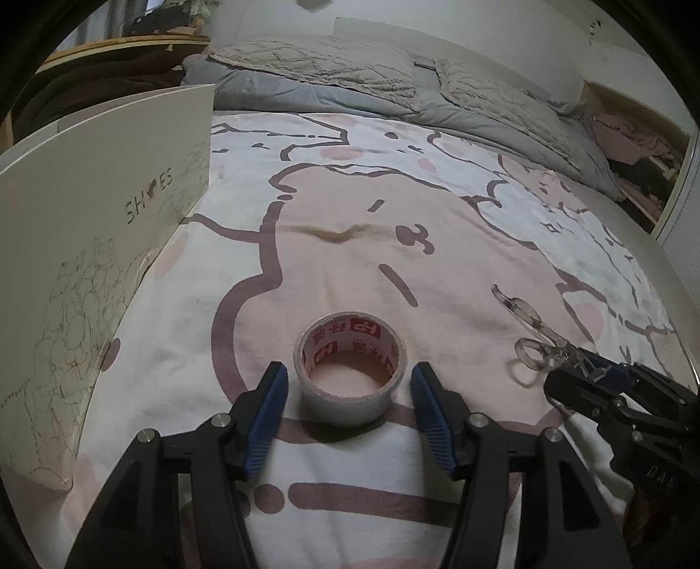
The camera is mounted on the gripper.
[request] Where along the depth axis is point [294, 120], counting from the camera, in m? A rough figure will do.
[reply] 0.41 m
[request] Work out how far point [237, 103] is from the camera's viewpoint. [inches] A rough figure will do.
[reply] 23 in
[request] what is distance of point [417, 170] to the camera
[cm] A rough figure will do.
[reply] 33 cm
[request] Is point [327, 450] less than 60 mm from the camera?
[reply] No
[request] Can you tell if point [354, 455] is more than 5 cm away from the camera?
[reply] Yes
